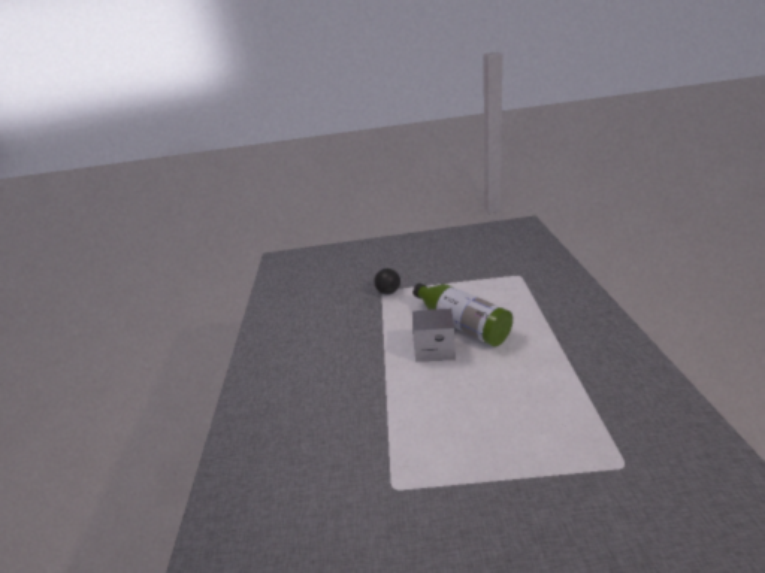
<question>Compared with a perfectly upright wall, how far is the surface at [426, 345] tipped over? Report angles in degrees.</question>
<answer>1</answer>
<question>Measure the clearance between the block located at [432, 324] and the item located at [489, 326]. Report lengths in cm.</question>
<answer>1</answer>
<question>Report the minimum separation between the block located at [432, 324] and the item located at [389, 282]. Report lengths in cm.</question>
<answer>16</answer>
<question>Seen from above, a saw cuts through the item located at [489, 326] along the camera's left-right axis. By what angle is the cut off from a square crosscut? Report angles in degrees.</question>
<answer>38</answer>
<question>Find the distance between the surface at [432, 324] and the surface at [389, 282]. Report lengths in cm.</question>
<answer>21</answer>
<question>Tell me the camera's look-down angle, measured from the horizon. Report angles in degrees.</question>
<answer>31</answer>
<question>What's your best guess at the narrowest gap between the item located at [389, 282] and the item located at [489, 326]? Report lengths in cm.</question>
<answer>5</answer>
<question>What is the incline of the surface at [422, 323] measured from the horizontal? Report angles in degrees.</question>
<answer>2</answer>
